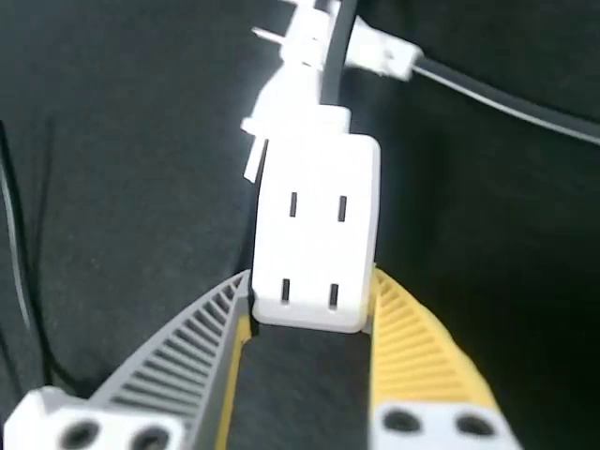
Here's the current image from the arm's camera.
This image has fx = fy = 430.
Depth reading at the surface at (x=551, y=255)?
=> 10.5 centimetres.
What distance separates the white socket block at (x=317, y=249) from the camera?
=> 10.3 centimetres.
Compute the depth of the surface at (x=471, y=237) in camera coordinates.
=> 11.4 centimetres.
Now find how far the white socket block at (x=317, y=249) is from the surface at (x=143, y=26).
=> 13.3 centimetres.
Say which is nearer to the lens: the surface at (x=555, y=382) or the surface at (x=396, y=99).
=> The surface at (x=555, y=382).
